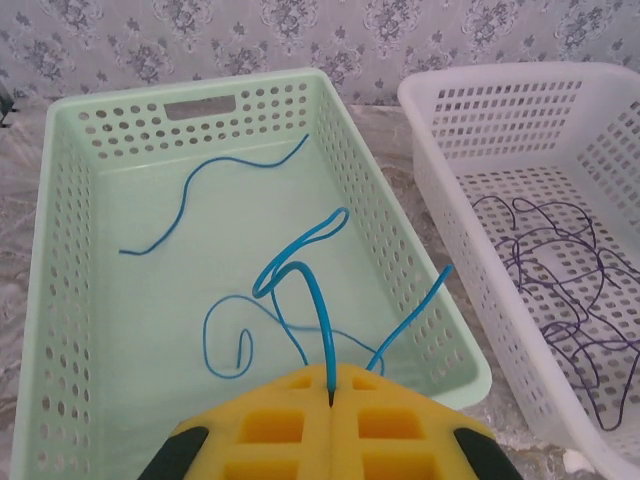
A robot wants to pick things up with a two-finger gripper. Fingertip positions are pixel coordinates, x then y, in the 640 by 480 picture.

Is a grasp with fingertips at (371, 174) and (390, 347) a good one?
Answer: No

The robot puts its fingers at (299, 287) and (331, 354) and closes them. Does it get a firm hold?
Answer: No

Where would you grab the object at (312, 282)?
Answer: [[276, 316], [352, 309]]

